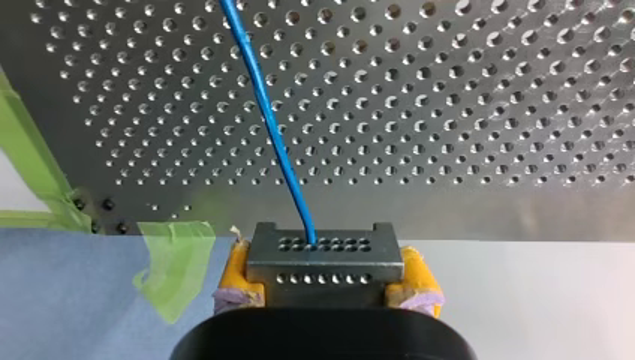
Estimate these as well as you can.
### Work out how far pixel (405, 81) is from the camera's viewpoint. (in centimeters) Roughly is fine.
29cm

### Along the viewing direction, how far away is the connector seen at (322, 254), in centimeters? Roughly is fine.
12cm

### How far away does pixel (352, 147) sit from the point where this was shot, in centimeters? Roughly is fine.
33cm

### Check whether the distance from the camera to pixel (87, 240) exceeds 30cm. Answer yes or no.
yes

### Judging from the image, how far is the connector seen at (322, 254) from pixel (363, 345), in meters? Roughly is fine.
0.04m

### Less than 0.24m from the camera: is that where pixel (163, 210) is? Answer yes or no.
no

